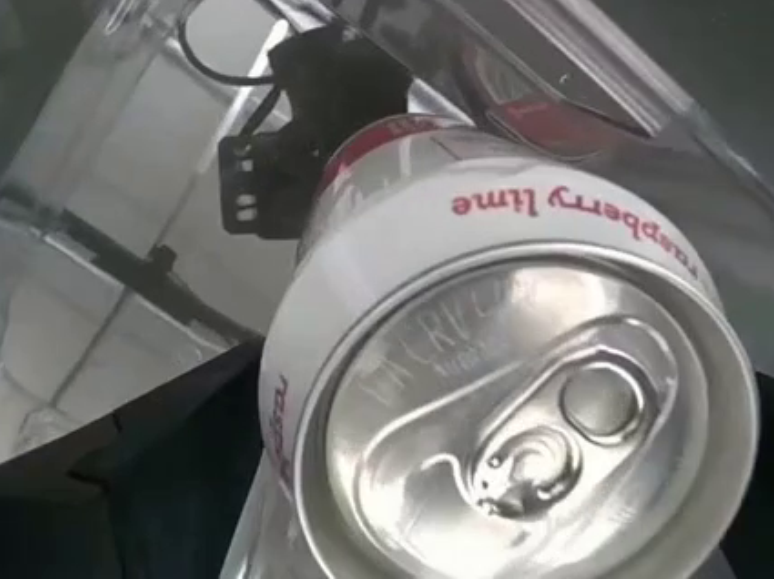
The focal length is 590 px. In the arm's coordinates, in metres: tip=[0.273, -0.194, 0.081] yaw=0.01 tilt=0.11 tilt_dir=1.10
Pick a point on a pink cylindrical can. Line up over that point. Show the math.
Pink cylindrical can: at (498, 377)
Spot straight below the gripper: (465, 356)
Error right in the image ≈ 0.001 m
Error up in the image ≈ 0.007 m (as if seen from straight overhead; perspective puts the point's pixel below the landing spot)
Image right, in the arm's axes = (cos(yaw), sin(yaw)) = (cos(0.01), sin(0.01)) = (1.000, 0.010)
Image up, in the arm's axes = (-sin(yaw), cos(yaw)) = (-0.010, 1.000)
Move = error right × image right + error up × image up = 0.001 × (1.000, 0.010) + 0.007 × (-0.010, 1.000) = (0.001, 0.007) m
New position = tip + move = (0.273, -0.194) + (0.001, 0.007) = (0.274, -0.187) m
Distance to move = √(0.001² + 0.007²) = 0.007 m
Lined up already (within 0.02 m)? 0.007 < 0.02, so yes
